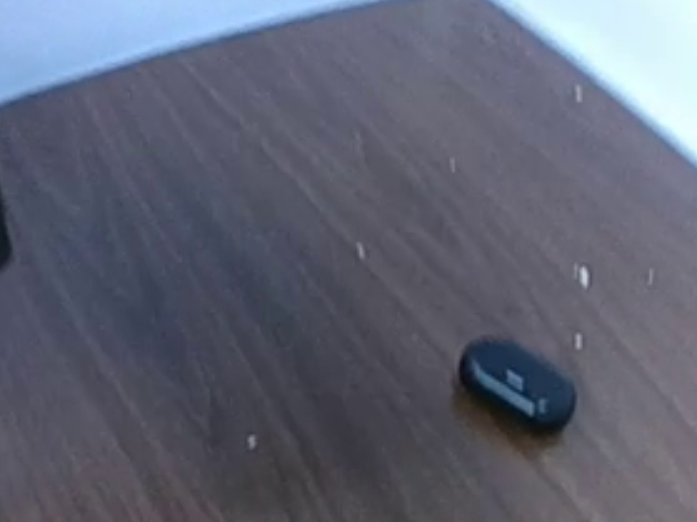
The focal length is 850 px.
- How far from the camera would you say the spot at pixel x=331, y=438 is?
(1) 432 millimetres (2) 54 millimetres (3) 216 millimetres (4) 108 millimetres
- (1)
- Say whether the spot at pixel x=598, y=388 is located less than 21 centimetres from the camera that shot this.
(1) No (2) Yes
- (1)
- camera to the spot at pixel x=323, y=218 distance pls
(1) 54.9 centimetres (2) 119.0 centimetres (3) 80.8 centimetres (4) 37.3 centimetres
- (1)
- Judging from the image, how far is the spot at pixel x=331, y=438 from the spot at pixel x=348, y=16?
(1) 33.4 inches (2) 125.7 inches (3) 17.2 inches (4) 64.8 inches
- (3)
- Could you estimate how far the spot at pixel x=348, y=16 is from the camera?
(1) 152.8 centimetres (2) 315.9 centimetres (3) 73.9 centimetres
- (3)
